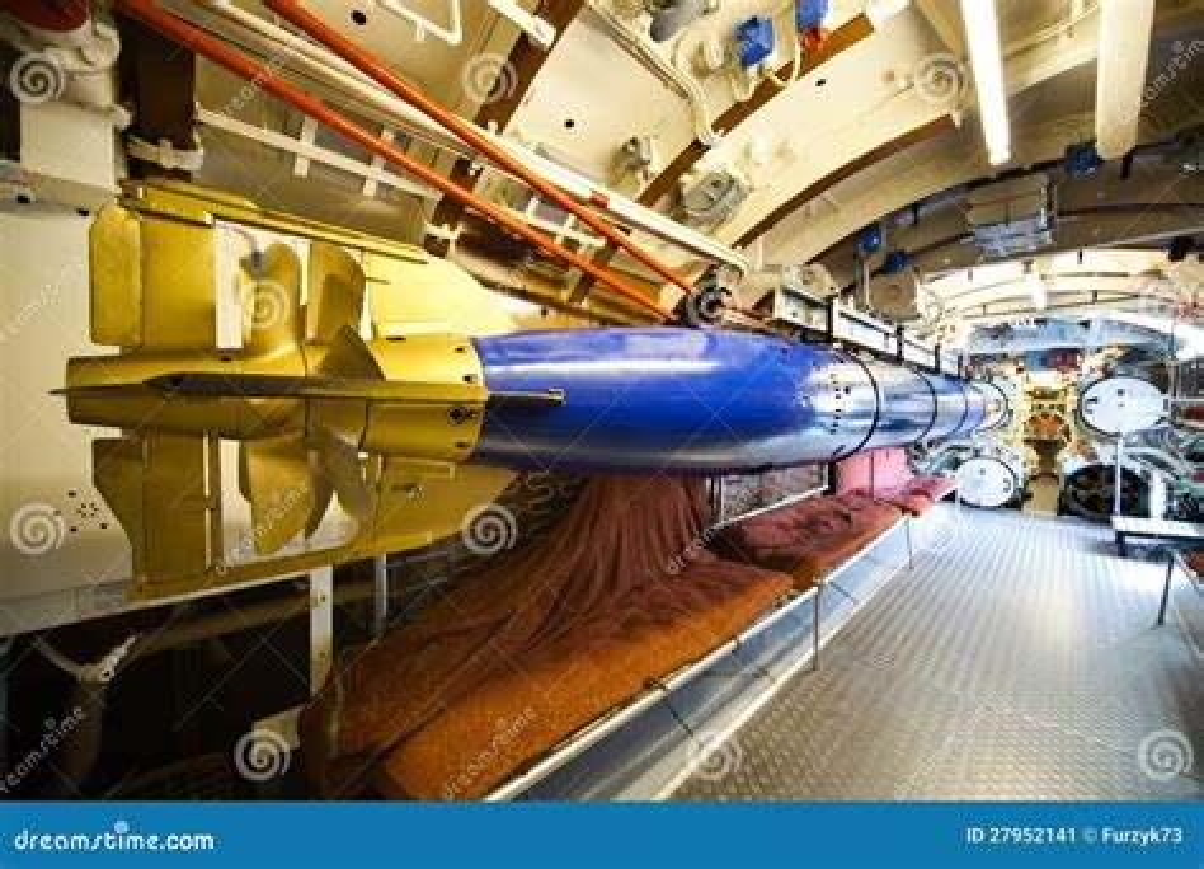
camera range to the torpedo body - 9.0 feet
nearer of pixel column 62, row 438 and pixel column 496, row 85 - pixel column 62, row 438
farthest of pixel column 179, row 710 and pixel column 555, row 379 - pixel column 179, row 710
